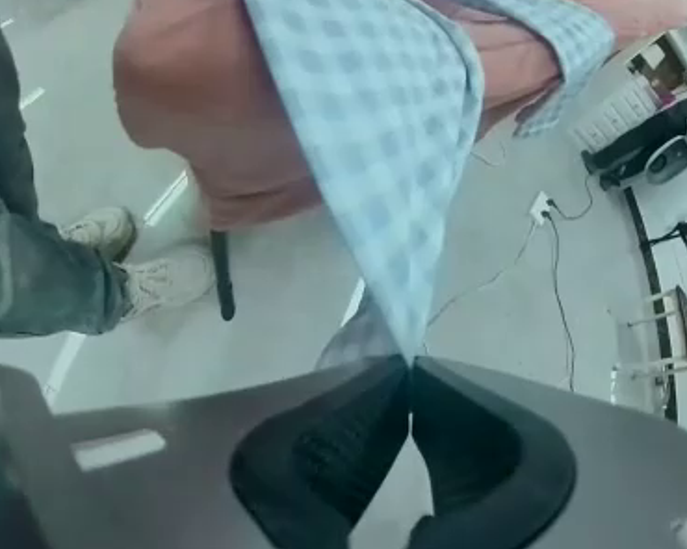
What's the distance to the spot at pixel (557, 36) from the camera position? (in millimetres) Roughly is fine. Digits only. 153
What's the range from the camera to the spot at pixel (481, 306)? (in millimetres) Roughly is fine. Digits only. 869
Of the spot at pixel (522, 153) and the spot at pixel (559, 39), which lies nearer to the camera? spot at pixel (559, 39)
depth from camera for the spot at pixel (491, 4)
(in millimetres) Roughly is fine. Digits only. 181
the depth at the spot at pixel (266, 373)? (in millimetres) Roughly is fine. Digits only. 626
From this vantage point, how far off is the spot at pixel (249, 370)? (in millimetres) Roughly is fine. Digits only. 617
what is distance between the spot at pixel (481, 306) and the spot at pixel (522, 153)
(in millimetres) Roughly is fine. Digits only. 1013
